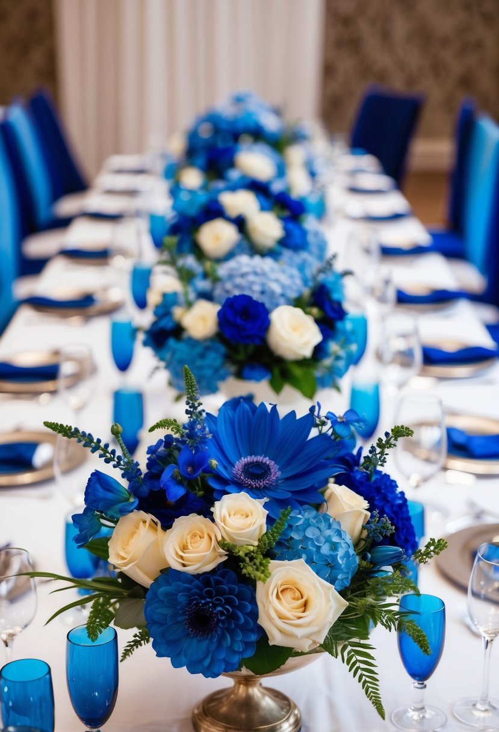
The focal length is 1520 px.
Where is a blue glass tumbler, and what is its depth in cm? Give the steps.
Position in the image: (129, 415)
Endpoints: (125, 387), (132, 453)
Apparent size = √((132 - 125)² + (453 - 387)²) = 66 px
True size ≈ 9.3 cm
Depth = focal length · true size / apparent size = 1520 · 9.3 / 66 = 214.2 cm
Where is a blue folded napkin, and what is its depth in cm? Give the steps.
Position in the image: (60, 303)
Endpoints: (21, 301), (95, 301)
Apparent size = 95 - 21 = 74 px
True size ≈ 15.3 cm
Depth = focal length · true size / apparent size = 1520 · 15.3 / 74 = 314.3 cm
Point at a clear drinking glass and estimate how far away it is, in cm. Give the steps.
Position in the image: (424, 437)
Endpoints: (420, 485), (421, 392)
Apparent size = √((421 - 420)² + (485 - 392)²) = 93 px
True size ≈ 12.8 cm
Depth = focal length · true size / apparent size = 1520 · 12.8 / 93 = 209.2 cm
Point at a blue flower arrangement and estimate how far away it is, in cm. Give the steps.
Position in the image: (247, 539)
Endpoints: (74, 519), (437, 551)
Apparent size = √((437 - 74)² + (551 - 519)²) = 364 px
True size ≈ 38.0 cm
Depth = focal length · true size / apparent size = 1520 · 38.0 / 364 = 158.7 cm
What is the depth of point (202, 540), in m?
1.553
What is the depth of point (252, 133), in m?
4.336
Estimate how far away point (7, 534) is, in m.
2.081
